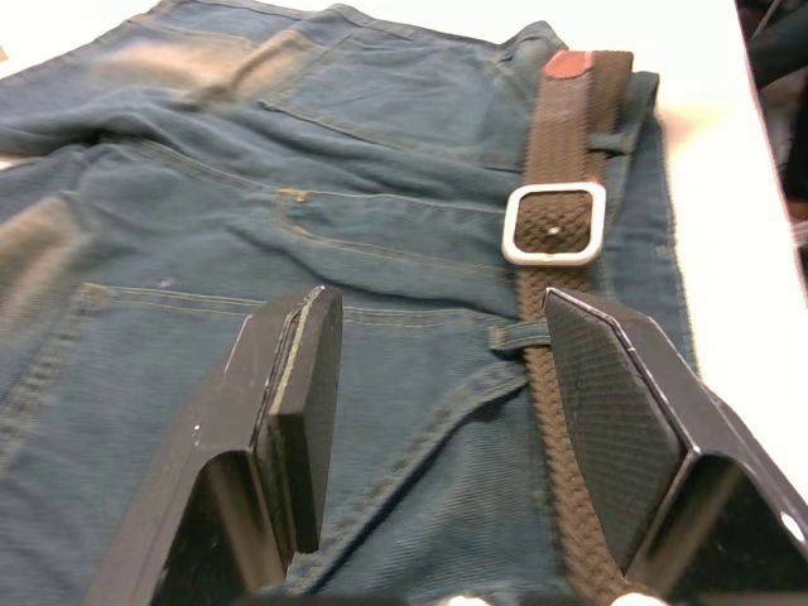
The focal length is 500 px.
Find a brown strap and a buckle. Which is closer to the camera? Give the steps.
Brown strap: at (582, 89), depth ~ 29.4 cm
Buckle: at (559, 259), depth ~ 21.9 cm
Compare the depths: 21.9 < 29.4
Closer to the camera: buckle
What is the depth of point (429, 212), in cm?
26.8
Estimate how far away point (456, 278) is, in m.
0.234
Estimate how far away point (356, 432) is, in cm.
18.9
